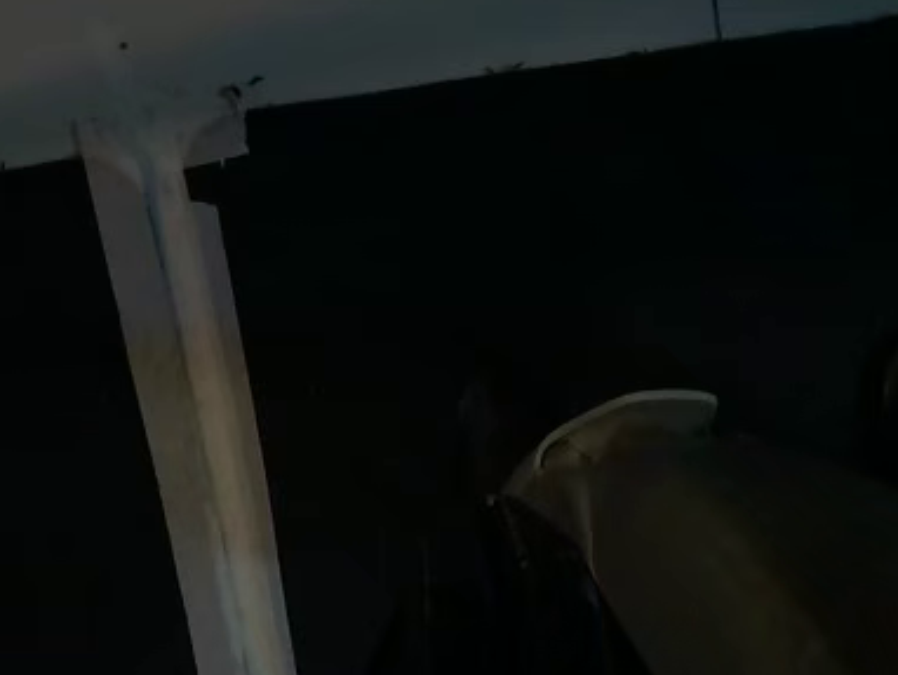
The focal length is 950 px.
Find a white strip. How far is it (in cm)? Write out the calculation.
Pixel: (161, 241)
Opposite edges: (174, 558), (273, 536)
Span in the image = √((273 − 174)² + (558 − 536)²) = 101 px
Actual span ≈ 6.2 cm
Depth = focal length × actual span / span in the image = 950 × 6.2 / 101 = 58.3 cm
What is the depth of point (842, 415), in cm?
58.9
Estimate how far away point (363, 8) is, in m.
0.560
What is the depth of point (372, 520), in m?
0.585
